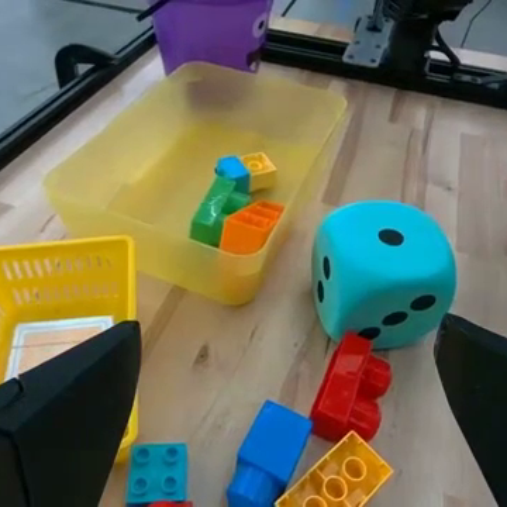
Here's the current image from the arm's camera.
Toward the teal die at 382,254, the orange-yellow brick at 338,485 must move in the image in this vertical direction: up.
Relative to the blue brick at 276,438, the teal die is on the right in the image.
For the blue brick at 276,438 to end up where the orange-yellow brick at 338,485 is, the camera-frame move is 34mm right, 25mm down and 4mm back.
